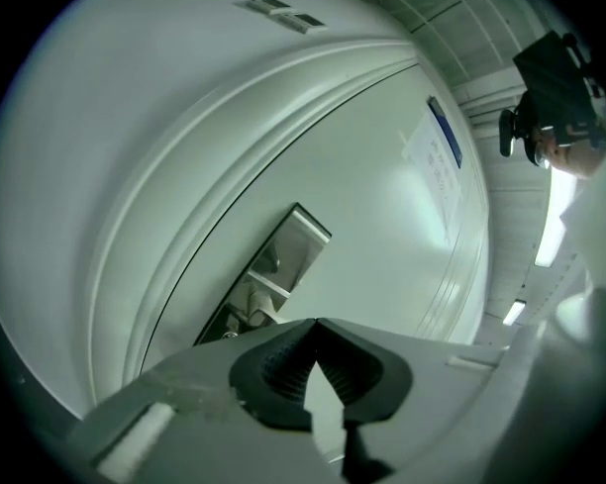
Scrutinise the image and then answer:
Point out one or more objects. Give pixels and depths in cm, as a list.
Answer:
- lock plate (287,249): 19.3 cm

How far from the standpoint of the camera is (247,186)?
0.545 feet

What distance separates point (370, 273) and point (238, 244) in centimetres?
23.5

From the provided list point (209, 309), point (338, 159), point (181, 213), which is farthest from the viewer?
point (338, 159)

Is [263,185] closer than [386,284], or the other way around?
[263,185]

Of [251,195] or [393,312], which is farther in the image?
[393,312]

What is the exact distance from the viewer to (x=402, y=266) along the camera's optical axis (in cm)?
30.0

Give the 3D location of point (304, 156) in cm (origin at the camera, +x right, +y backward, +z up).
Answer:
(0.1, -18.6, 11.6)

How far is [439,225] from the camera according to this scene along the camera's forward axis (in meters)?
0.342

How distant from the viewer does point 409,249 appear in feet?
0.984

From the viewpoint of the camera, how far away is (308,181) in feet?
0.636

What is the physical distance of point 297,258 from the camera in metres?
0.202

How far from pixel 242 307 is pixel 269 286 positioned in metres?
0.045

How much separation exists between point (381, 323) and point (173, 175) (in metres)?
0.450

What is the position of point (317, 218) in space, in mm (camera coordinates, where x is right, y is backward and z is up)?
(20, -208, 34)

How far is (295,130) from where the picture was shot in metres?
0.171

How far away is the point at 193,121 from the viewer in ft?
0.358

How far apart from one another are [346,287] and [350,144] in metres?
0.242
